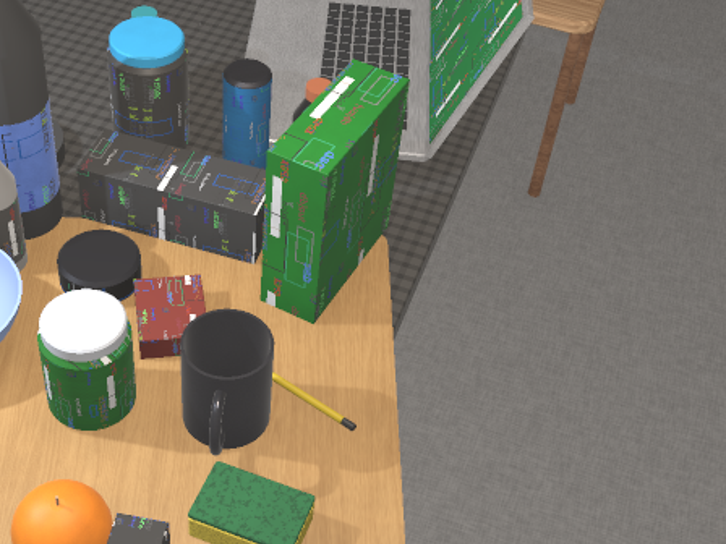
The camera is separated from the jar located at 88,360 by ninety-seven centimetres.
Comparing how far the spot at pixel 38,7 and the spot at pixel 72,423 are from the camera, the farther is the spot at pixel 38,7.
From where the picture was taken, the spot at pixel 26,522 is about eighty-nine centimetres away.
